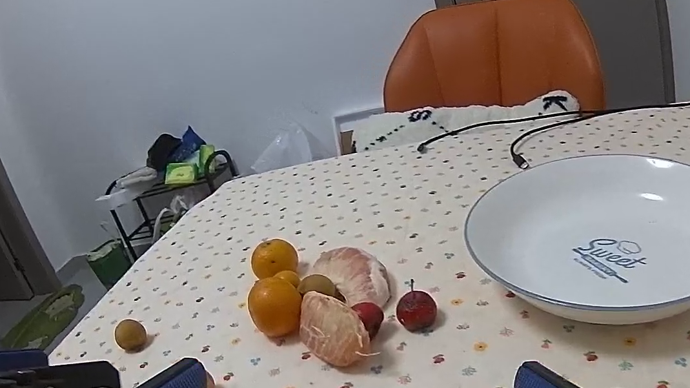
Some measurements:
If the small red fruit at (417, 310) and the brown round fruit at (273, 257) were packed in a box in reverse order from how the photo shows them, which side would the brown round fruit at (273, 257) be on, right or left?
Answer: right
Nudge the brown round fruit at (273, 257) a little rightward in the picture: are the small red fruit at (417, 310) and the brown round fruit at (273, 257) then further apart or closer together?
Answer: closer together
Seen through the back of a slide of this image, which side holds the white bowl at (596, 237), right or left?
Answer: left
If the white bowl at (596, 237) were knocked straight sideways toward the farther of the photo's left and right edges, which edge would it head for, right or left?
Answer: left
